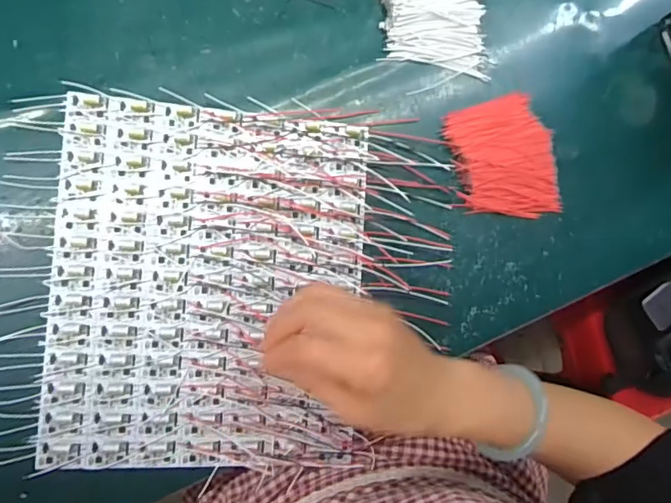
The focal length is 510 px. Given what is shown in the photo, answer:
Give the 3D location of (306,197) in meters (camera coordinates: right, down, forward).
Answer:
(-0.024, -0.047, 0.433)

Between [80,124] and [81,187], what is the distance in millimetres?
50

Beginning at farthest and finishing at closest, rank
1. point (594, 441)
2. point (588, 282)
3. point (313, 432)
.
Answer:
point (588, 282) > point (313, 432) > point (594, 441)

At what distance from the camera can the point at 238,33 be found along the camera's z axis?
434 mm

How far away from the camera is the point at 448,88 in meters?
0.459

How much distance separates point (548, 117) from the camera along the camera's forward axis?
0.471 m

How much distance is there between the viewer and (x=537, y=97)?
46.9 centimetres

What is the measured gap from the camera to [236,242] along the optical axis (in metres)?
0.423

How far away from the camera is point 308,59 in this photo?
444 mm

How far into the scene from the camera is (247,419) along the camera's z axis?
419 mm

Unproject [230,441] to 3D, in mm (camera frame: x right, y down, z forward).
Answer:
(-85, 155, 416)

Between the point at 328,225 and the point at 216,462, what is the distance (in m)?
0.215

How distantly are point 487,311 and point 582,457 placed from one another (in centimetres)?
13.8

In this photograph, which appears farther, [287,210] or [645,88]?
[645,88]

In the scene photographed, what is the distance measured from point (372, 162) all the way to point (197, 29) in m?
0.185

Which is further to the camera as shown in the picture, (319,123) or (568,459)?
(319,123)

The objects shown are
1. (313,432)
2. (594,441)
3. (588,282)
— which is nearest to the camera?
(594,441)

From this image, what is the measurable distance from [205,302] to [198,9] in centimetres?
24.6

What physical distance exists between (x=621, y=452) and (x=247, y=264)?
32.0 centimetres

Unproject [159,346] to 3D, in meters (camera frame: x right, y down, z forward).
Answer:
(-0.141, 0.076, 0.412)

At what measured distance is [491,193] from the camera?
454 mm

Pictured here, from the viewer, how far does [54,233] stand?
402mm

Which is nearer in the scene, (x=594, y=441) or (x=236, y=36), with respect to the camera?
(x=594, y=441)
